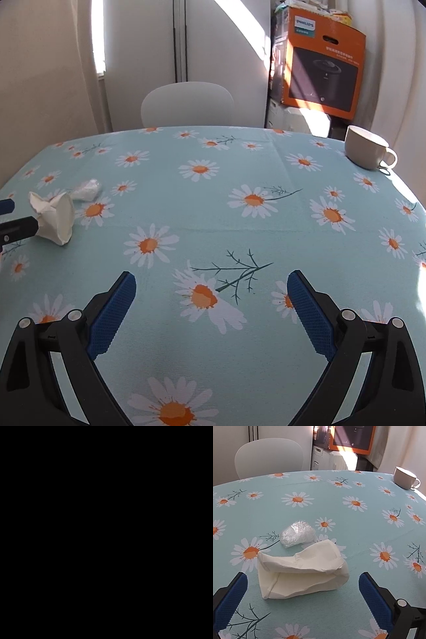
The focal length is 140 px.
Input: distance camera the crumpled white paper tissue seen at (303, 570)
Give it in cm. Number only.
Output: 12.5
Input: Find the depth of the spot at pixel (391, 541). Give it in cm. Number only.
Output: 23.8
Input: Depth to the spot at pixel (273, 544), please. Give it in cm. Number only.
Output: 19.5
